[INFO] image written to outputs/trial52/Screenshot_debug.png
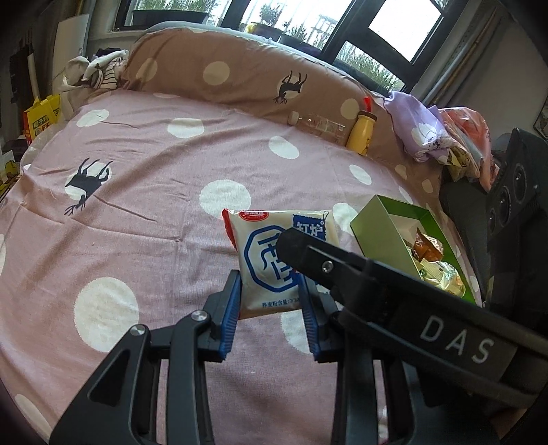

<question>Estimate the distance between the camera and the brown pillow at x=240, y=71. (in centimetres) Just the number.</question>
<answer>42.2</answer>
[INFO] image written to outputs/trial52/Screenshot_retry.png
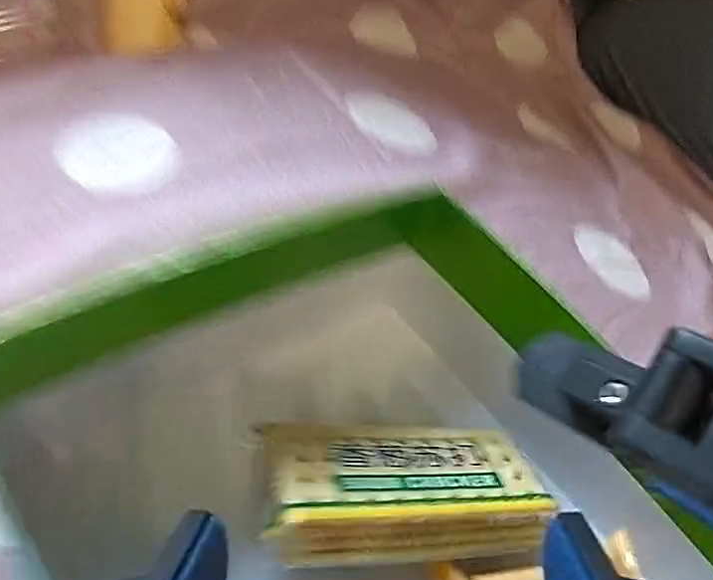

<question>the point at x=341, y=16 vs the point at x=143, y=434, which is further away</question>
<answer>point at x=341, y=16</answer>
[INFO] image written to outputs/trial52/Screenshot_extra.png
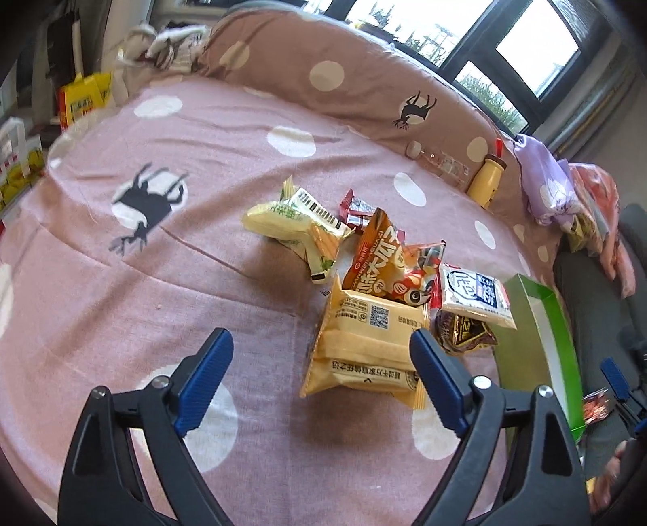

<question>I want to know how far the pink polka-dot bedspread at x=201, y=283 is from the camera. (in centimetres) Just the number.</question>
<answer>15.6</answer>
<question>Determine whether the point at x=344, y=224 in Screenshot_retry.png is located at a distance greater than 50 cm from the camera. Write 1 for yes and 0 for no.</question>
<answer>0</answer>
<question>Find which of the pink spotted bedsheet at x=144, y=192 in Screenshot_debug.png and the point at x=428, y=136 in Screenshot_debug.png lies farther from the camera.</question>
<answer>point at x=428, y=136 in Screenshot_debug.png</answer>
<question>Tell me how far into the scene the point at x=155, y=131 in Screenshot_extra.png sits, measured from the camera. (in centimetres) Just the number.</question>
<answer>20.2</answer>
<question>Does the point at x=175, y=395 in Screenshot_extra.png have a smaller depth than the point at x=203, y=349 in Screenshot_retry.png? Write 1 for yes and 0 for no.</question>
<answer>1</answer>
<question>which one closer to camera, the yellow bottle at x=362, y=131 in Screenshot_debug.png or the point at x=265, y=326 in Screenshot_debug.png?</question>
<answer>point at x=265, y=326 in Screenshot_debug.png</answer>
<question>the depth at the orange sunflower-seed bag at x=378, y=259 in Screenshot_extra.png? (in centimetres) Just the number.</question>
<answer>18.3</answer>
